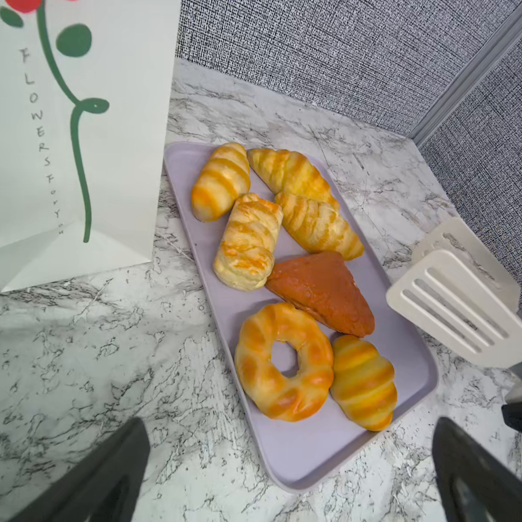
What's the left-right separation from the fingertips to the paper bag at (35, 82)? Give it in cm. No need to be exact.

Approximately 12 cm left.

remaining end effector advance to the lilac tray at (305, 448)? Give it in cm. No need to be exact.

11 cm or so.

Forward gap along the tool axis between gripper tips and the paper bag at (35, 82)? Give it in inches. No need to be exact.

Looks like 4 in.

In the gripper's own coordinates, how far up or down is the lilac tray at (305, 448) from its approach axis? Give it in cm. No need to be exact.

Go 17 cm down.

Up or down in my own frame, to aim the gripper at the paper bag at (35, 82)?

The gripper should go up.

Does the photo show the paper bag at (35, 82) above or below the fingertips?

The paper bag at (35, 82) appears above the fingertips in the photo.

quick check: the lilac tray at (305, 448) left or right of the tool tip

Right, judging by the image.

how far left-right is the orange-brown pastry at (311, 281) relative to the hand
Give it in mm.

Close to 30 mm right.

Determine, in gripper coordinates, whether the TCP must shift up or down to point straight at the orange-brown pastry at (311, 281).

Move down.

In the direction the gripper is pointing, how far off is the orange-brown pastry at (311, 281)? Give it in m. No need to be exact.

Approximately 0.22 m.

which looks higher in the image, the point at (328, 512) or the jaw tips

In the image, the jaw tips appear higher than the point at (328, 512).

